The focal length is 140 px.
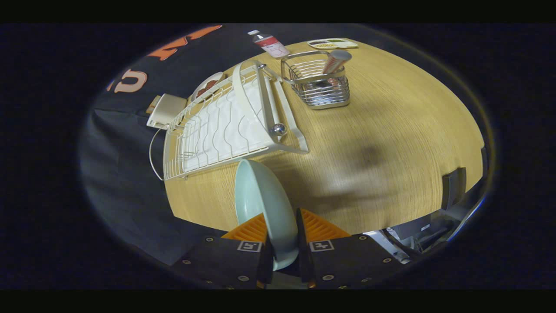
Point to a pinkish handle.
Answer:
(334,60)

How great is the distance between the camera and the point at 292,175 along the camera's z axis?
0.243 m

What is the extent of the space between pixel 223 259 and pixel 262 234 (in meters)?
0.041

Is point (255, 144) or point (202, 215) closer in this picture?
point (255, 144)

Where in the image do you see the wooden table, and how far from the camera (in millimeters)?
[382,131], 180 millimeters

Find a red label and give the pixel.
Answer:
(269,42)

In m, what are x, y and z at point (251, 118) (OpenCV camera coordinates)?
(-0.034, -0.055, 0.148)

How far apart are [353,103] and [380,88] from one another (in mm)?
75

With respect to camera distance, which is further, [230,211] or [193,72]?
[193,72]

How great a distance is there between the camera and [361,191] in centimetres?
18.9

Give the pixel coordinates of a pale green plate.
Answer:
(260, 200)

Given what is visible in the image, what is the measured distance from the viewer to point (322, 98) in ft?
0.667

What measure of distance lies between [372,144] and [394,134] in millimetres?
45

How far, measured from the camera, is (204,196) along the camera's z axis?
360 millimetres

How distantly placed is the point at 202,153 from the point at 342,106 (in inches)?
14.78

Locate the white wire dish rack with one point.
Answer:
(221,124)

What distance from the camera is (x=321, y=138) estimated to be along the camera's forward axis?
0.228 meters

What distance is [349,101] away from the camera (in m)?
0.203

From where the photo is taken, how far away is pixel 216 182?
33.5 cm

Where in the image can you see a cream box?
(164, 109)

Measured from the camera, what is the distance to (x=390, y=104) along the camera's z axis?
0.561ft

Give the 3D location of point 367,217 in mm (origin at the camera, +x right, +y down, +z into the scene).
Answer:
(134, 98, 178)

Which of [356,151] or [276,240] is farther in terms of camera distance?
[356,151]
